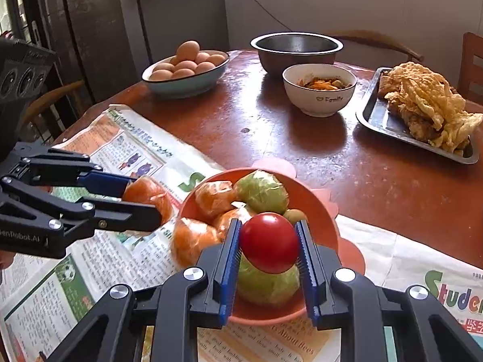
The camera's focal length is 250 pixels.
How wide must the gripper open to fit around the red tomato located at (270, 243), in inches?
1.2 in

